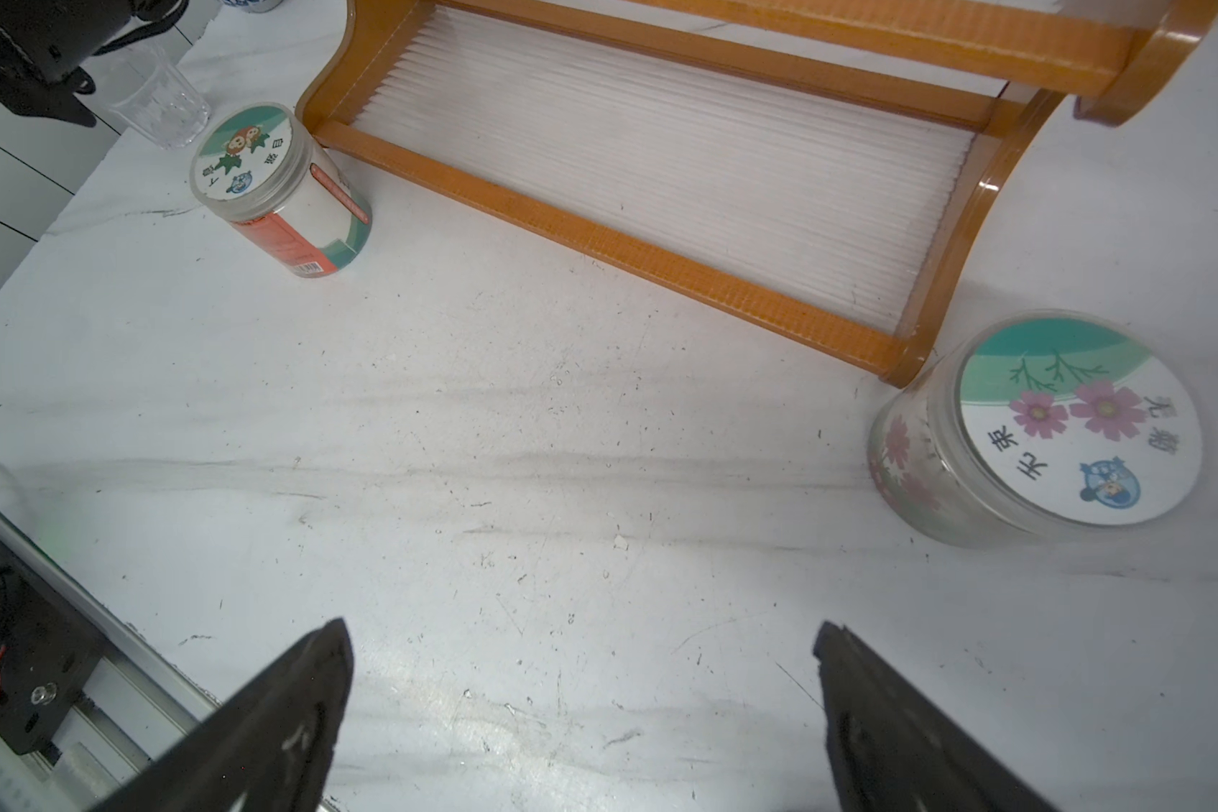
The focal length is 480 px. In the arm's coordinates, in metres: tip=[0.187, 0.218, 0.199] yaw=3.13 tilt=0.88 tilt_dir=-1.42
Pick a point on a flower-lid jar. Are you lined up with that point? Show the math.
Flower-lid jar: at (1037, 427)
Spot straight below the gripper: (646, 621)
Offset right in the picture ≈ 0.156 m
Offset up in the picture ≈ 0.066 m
Picture right, in the arm's axes = (cos(yaw), sin(yaw)) = (cos(3.13), sin(3.13)) = (-1.000, 0.012)
Picture up, in the arm's axes = (-sin(yaw), cos(yaw)) = (-0.012, -1.000)
Move = offset right * picture right + offset up * picture up = 0.156 * (-1.000, 0.012) + 0.066 * (-0.012, -1.000) = (-0.157, -0.064) m
Goal = tip + move = (0.187, 0.218) + (-0.157, -0.064) = (0.030, 0.154) m
Length of the move = sqrt((-0.157)^2 + (-0.064)^2) = 0.170 m
Lined up (within 0.02 m)? 0.170 >= 0.02, so no
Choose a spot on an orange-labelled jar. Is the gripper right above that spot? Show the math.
Orange-labelled jar: at (282, 189)
Spot straight below the gripper: (646, 621)
Offset right in the picture ≈ -0.225 m
Offset up in the picture ≈ 0.244 m
Picture right, in the arm's axes = (cos(yaw), sin(yaw)) = (cos(3.13), sin(3.13)) = (-1.000, 0.012)
Picture up, in the arm's axes = (-sin(yaw), cos(yaw)) = (-0.012, -1.000)
Move = offset right * picture right + offset up * picture up = -0.225 * (-1.000, 0.012) + 0.244 * (-0.012, -1.000) = (0.222, -0.247) m
Goal = tip + move = (0.187, 0.218) + (0.222, -0.247) = (0.409, -0.029) m
Length of the move = sqrt(0.222^2 + (-0.247)^2) = 0.332 m
Lined up (within 0.02 m)? 0.332 >= 0.02, so no
